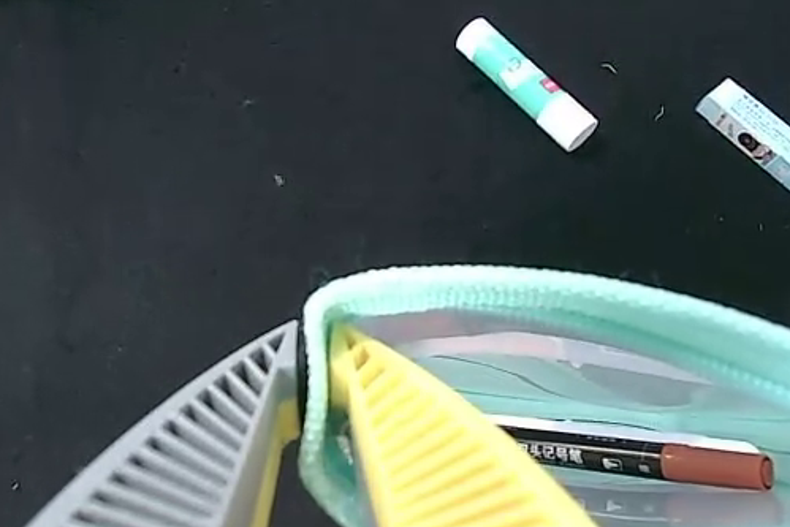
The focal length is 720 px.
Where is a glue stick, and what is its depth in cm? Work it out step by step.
Location: (524, 84)
Opposite edges: (463, 28), (586, 139)
Size in the image = √((586 - 463)² + (139 - 28)²) = 166 px
Physical size ≈ 6.9 cm
Distance = focal length · physical size / size in the image = 720 · 6.9 / 166 = 29.9 cm
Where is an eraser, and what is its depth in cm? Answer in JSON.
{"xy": [762, 135], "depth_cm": 28.8}
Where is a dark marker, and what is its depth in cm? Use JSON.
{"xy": [640, 461], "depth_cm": 21.5}
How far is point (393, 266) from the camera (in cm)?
28.7
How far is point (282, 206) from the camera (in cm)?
29.3
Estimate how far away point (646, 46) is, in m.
0.305
